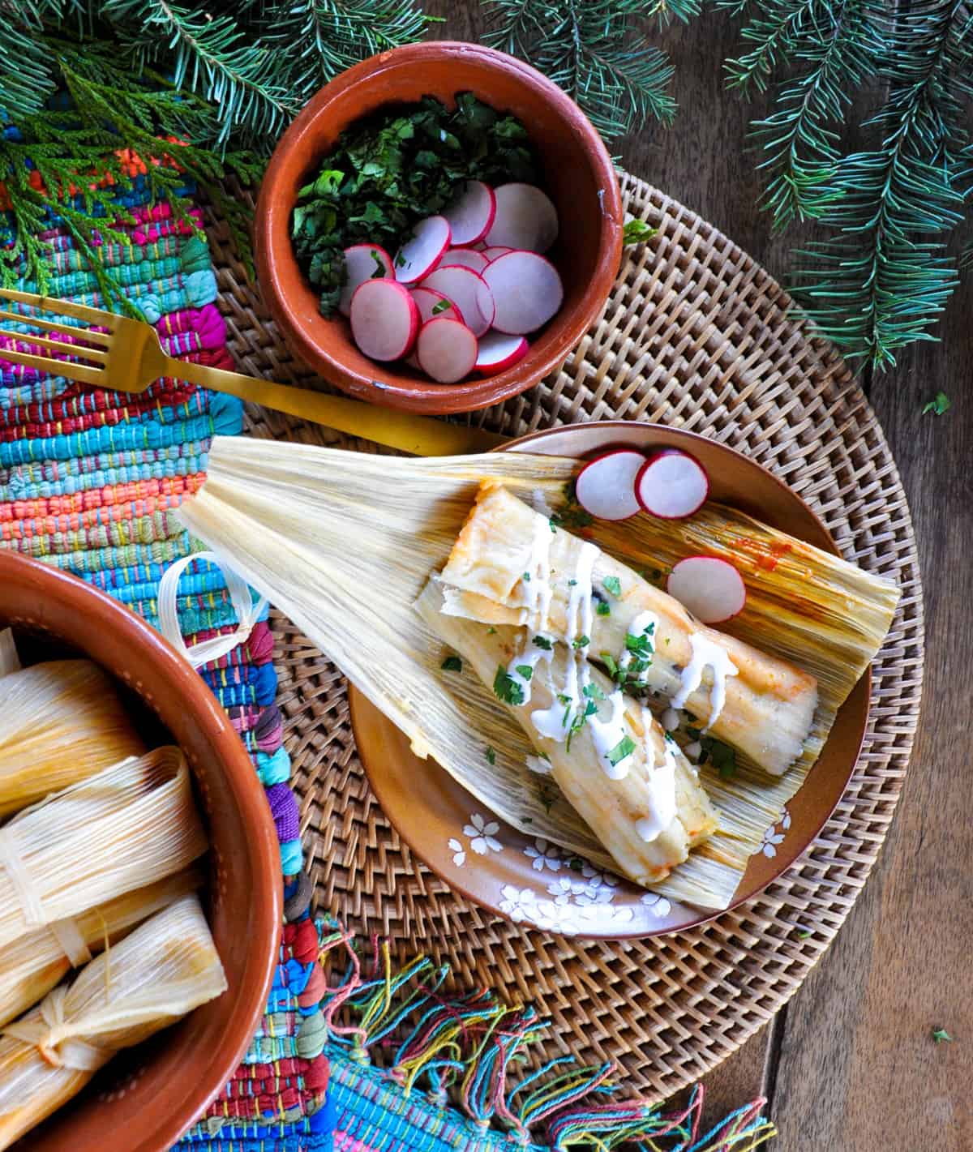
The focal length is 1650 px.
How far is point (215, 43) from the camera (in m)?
0.553
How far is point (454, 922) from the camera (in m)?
0.591
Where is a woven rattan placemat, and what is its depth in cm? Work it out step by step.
Location: (785, 424)
Opposite edges: (578, 1053), (702, 224)
Span in the image = √((702 - 578)² + (1053 - 224)²) = 838 px
Real span ≈ 29.9 cm
Depth = focal length · real span / span in the image = 1650 · 29.9 / 838 = 58.9 cm
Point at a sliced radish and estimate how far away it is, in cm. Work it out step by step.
Location: (524, 292)
Opposite edges: (519, 252), (527, 331)
Span in the image = √((527 - 519)² + (331 - 252)²) = 79 px
Real span ≈ 2.7 cm
Depth = focal length · real span / span in the image = 1650 · 2.7 / 79 = 56.4 cm
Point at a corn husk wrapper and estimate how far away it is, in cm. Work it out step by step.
Location: (391, 656)
Opposite edges: (189, 500), (812, 760)
Span in the image = √((812 - 189)² + (760 - 500)²) = 675 px
Real span ≈ 23.0 cm
Depth = focal length · real span / span in the image = 1650 · 23.0 / 675 = 56.2 cm
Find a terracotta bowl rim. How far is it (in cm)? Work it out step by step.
Location: (409, 386)
Opposite edges: (281, 331), (600, 141)
Span in the image = √((600 - 281)² + (331 - 141)²) = 371 px
Real span ≈ 12.1 cm
Depth = focal length · real span / span in the image = 1650 · 12.1 / 371 = 53.8 cm
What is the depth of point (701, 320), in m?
0.585
